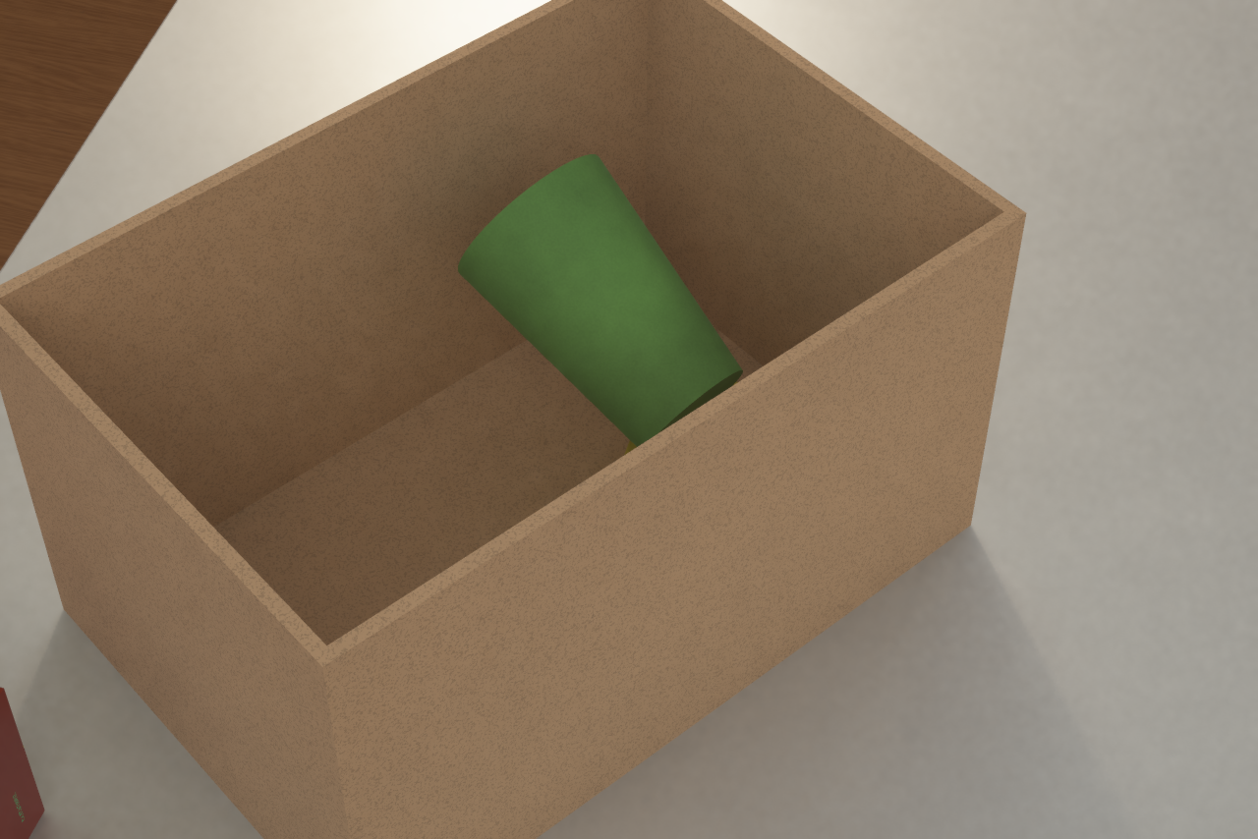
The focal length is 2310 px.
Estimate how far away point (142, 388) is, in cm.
84.7
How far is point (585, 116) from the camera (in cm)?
93.0
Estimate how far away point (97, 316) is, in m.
0.810
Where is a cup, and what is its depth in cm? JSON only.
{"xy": [600, 300], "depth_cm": 84.1}
